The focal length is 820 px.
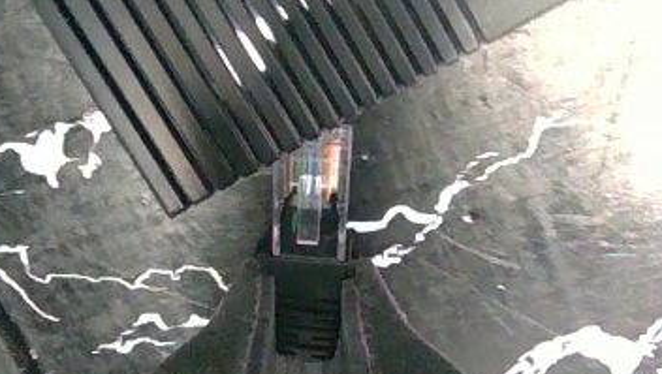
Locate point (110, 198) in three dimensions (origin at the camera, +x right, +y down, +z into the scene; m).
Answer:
(-0.041, 0.002, 0.151)

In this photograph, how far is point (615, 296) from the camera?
0.492 ft

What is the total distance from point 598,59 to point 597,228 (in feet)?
0.100

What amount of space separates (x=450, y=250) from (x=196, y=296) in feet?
0.161

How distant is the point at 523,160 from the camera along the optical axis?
5.60 inches

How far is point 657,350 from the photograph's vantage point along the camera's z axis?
0.503ft

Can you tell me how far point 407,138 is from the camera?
14.2 centimetres

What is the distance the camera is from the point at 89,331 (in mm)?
161

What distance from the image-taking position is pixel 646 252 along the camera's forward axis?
0.481 ft

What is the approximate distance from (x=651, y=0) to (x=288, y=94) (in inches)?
2.44

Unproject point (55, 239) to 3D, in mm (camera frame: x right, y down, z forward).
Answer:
(-53, 10, 155)

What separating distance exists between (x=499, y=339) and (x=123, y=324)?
0.073 m

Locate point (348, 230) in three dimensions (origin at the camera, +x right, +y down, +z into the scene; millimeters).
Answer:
(3, 8, 149)

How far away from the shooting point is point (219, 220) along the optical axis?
0.494 feet

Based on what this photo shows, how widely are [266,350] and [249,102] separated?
0.036 m

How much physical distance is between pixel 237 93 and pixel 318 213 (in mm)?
28

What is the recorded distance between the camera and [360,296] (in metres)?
0.122

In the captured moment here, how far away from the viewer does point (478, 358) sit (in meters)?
0.157
